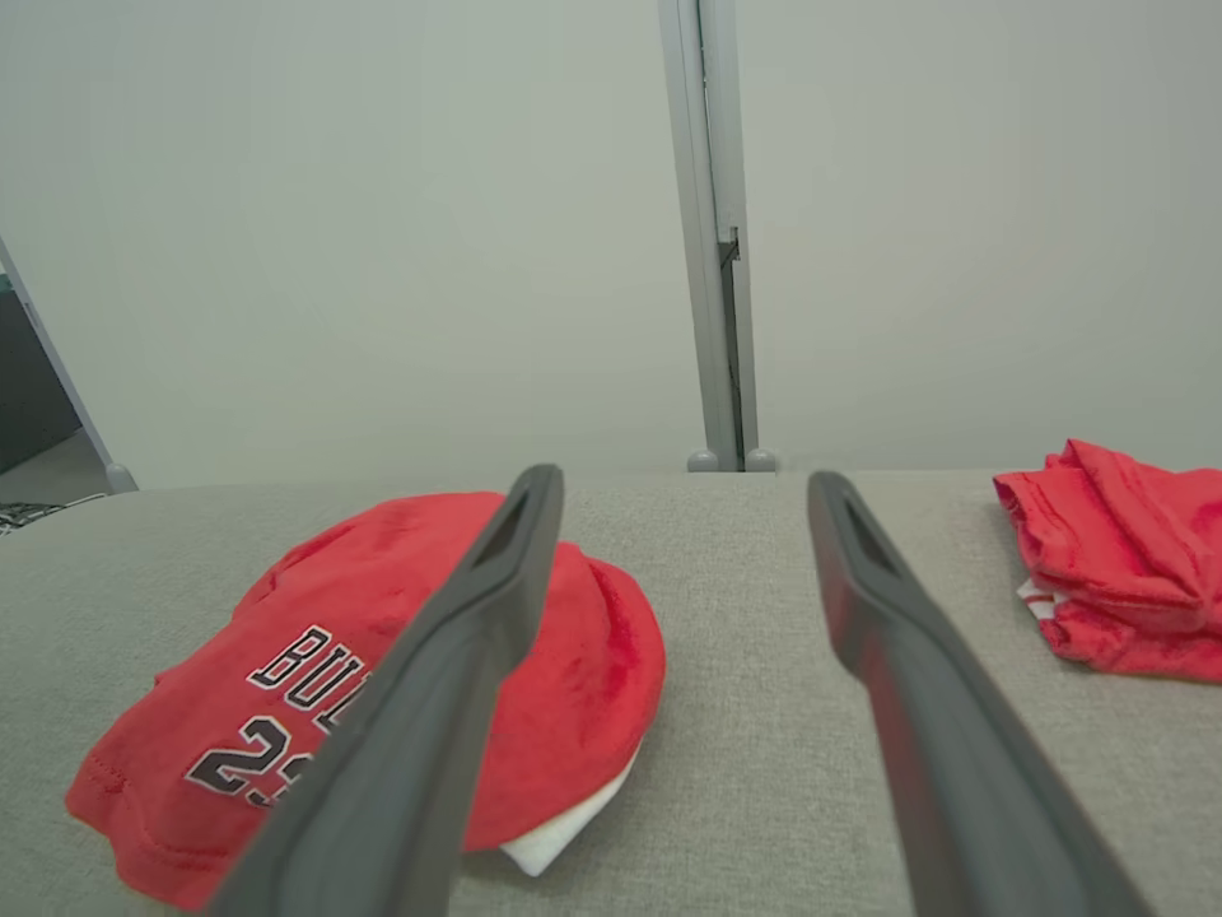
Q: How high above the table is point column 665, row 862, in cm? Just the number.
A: 0.0
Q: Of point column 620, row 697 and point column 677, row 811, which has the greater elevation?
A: point column 620, row 697
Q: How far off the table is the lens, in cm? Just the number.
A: 20.8
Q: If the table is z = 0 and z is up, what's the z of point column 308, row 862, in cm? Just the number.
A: 15.8
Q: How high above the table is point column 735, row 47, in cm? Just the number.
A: 29.3
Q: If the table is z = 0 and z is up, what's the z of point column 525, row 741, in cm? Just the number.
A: 4.8
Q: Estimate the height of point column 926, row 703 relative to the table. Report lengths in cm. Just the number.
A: 15.1
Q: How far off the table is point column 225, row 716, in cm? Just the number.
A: 6.5
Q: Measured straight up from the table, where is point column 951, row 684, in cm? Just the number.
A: 15.2
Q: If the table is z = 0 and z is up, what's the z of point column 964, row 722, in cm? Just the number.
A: 15.1
